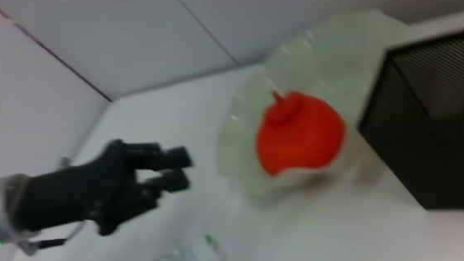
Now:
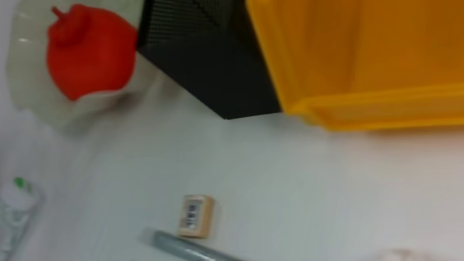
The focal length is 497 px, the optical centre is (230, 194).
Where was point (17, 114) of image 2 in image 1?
[214, 181]
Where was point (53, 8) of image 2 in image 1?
[274, 92]
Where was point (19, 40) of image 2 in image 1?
[232, 118]
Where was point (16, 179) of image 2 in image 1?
[206, 236]
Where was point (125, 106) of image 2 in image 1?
[318, 186]
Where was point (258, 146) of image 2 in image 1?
[463, 241]
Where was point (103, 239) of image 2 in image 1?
out of view
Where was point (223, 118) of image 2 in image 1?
[424, 207]
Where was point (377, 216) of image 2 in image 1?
out of view
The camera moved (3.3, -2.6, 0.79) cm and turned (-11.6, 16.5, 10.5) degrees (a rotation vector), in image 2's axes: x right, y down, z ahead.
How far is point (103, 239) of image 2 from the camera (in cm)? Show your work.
Match in image 1: out of view, so can't triangulate
Depth ≈ 43.2 cm
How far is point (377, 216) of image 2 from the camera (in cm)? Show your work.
Match in image 1: out of view, so can't triangulate
Depth ≈ 31.4 cm
